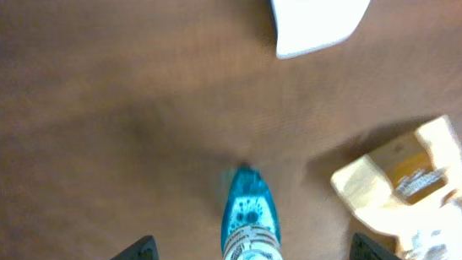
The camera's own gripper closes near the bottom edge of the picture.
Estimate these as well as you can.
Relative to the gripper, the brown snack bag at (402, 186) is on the right.
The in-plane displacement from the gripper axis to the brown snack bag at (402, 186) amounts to 14.9cm right and 8.1cm down.
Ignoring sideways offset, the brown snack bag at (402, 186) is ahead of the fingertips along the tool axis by 16.3cm.
